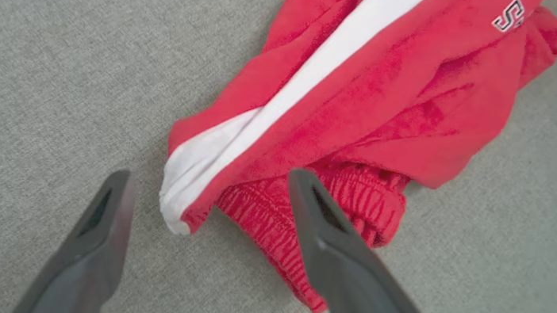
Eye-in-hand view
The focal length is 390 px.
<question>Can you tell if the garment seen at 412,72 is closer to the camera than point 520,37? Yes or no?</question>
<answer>yes</answer>
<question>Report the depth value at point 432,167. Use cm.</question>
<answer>19.6 cm</answer>
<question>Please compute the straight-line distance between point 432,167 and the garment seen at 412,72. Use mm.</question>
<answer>46 mm</answer>
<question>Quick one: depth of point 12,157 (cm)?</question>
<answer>16.2 cm</answer>
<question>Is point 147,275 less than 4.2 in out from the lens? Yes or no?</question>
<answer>no</answer>
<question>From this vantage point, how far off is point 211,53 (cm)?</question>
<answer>20.8 cm</answer>
